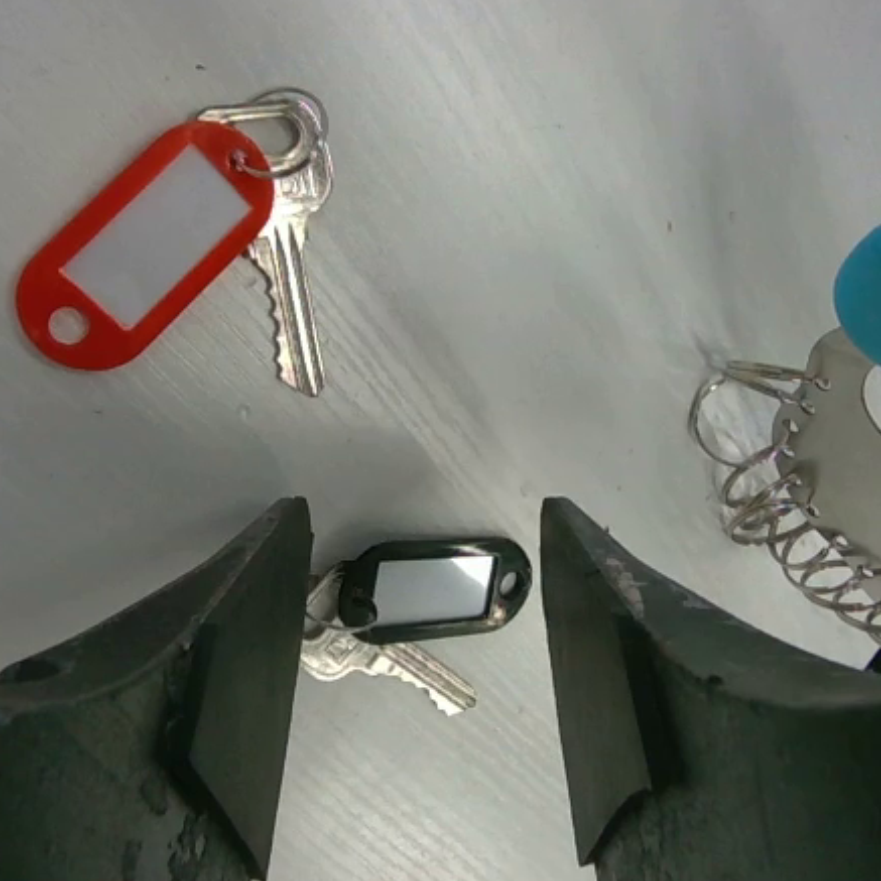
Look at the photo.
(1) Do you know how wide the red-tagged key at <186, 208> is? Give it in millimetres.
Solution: Approximately 22 millimetres.
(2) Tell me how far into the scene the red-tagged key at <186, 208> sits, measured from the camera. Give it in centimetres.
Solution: Approximately 13.0 centimetres.
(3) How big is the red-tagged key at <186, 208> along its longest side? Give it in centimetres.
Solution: Approximately 4.9 centimetres.
